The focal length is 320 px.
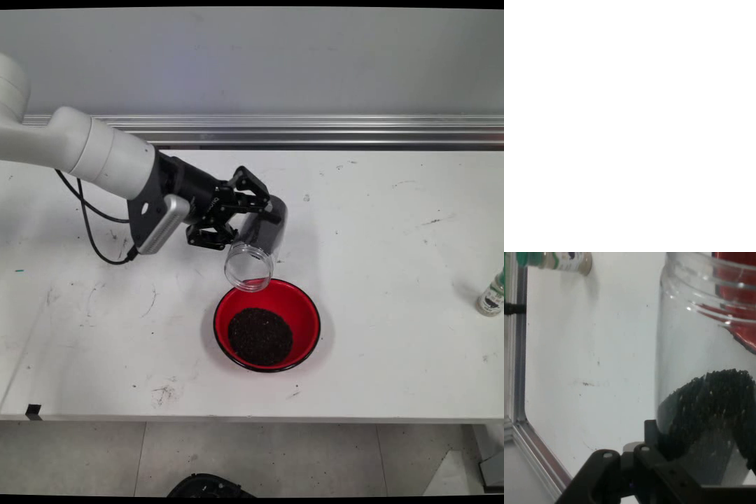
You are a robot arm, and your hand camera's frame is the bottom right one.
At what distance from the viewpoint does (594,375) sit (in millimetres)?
526

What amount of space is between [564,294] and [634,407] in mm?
256

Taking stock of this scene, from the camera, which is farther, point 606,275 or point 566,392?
point 566,392

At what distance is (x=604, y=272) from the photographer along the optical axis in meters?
0.468

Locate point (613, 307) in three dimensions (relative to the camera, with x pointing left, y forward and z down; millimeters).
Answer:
(24, 461, -102)

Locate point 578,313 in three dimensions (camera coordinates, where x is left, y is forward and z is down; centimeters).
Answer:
(8.6, 54.0, -10.9)

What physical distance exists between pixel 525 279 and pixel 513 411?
404 mm

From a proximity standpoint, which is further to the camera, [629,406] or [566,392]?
[566,392]

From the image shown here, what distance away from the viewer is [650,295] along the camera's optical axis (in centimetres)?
39.5

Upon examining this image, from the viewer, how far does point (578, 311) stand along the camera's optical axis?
541 millimetres

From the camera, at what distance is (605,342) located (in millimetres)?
488

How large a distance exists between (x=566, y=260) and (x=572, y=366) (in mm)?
189

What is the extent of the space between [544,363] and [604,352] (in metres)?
0.232

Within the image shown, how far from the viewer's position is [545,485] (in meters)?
0.847

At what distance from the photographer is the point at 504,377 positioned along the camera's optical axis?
1436 millimetres

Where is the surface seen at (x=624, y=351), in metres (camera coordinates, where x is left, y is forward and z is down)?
(0.008, 0.452, -0.038)

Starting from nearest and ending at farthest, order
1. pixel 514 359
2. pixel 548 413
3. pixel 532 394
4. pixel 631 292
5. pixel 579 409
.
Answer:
pixel 631 292, pixel 579 409, pixel 548 413, pixel 532 394, pixel 514 359

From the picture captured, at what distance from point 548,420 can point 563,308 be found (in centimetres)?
25.6

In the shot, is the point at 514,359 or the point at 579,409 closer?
the point at 579,409

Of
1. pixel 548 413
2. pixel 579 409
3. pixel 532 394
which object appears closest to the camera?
pixel 579 409

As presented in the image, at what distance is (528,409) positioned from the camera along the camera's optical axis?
79.0cm

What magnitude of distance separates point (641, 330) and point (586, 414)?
215 mm

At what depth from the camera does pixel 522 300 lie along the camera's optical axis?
893mm
